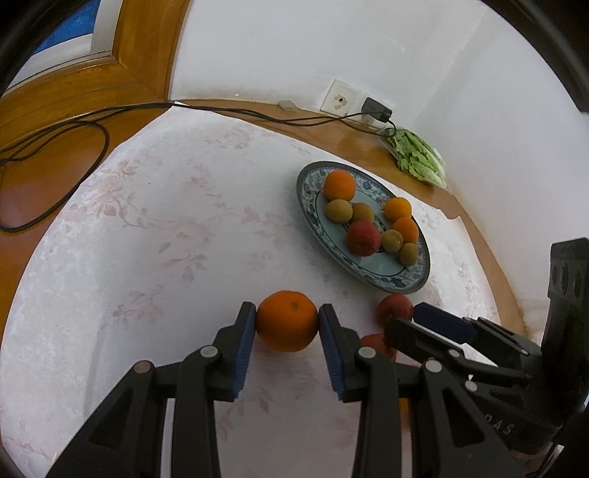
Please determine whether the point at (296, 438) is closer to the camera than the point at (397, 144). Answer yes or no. Yes
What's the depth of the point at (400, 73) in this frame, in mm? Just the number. 406
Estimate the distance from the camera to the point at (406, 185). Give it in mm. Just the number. 393
